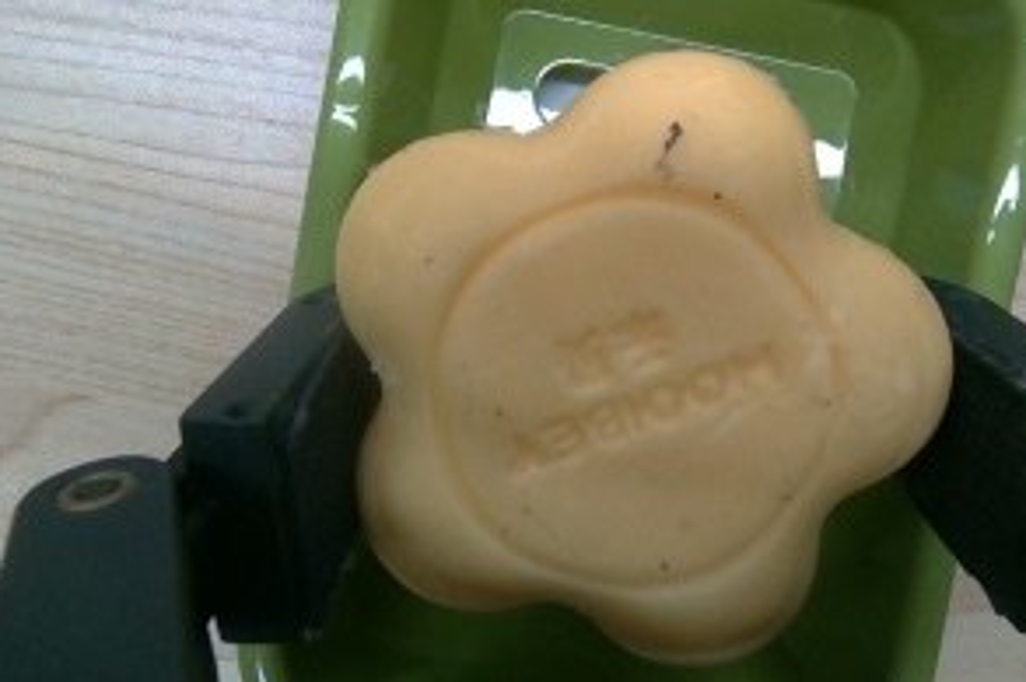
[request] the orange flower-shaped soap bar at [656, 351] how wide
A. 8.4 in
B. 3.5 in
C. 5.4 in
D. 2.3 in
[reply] D
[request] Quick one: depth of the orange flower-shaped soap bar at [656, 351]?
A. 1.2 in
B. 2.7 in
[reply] B
